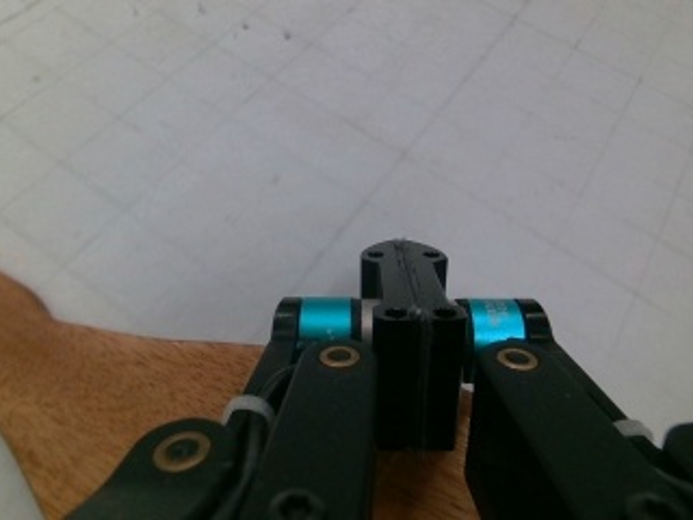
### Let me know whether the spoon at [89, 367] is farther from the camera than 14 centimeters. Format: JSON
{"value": false}

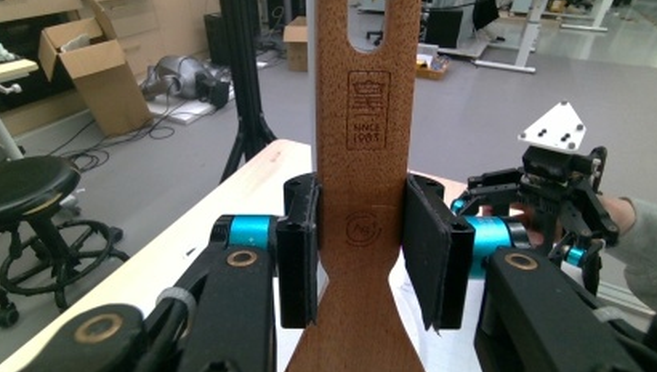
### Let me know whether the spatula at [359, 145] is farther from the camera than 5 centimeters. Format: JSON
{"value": true}

